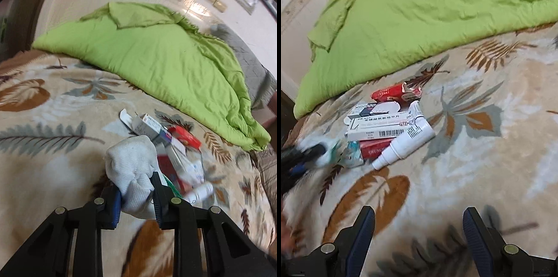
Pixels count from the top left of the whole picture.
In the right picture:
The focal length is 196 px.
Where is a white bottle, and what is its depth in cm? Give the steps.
Position in the image: (406, 144)
Opposite edges: (373, 167), (429, 124)
Apparent span = sqrt((429 - 373)^2 + (167 - 124)^2) = 71 px
Physical span ≈ 10.2 cm
Distance from the camera = focal length * physical span / apparent span = 196 * 10.2 / 71 = 28.2 cm
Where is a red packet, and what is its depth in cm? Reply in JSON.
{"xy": [395, 93], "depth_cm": 32.1}
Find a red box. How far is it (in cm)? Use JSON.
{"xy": [376, 148], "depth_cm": 28.6}
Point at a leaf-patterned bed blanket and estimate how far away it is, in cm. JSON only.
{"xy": [517, 131], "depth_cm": 20.0}
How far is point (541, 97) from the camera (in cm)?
20.9
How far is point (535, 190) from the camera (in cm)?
15.2
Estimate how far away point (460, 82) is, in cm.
32.0
